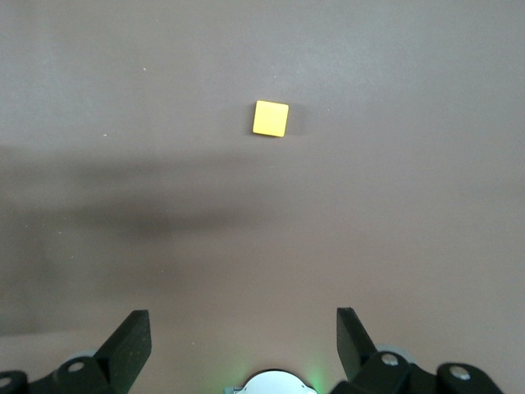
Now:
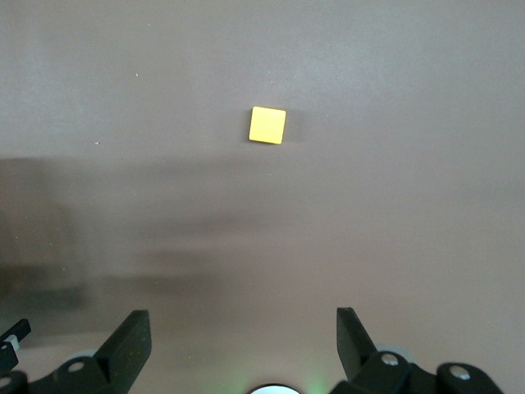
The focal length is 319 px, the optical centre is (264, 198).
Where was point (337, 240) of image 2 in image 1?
[336, 230]
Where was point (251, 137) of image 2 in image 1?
[254, 130]
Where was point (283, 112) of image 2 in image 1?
[286, 106]
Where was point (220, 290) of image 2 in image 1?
[223, 278]
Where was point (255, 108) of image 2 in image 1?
[259, 102]
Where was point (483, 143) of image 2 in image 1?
[478, 138]
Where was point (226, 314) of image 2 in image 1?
[229, 302]
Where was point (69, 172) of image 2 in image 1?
[78, 163]
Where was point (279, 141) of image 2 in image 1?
[281, 134]
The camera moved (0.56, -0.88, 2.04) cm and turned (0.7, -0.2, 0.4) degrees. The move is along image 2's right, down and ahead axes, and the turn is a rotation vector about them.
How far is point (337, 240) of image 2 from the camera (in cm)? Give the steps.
Match in image 1: (336, 230)
Lens distortion: small
Without the rotation = (336, 230) rotated by (-0.7, 0.2, -0.4) degrees = (338, 233)
Shift in y = 233 - 240 = -7 px, too small to triangulate
Depth ≈ 57.3 cm
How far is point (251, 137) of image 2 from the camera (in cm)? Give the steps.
Match in image 1: (254, 130)
Lens distortion: small
Without the rotation = (254, 130) rotated by (-0.7, 0.2, -0.4) degrees = (255, 134)
Shift in x = 255 - 251 = 4 px, too small to triangulate
Depth ≈ 49.5 cm
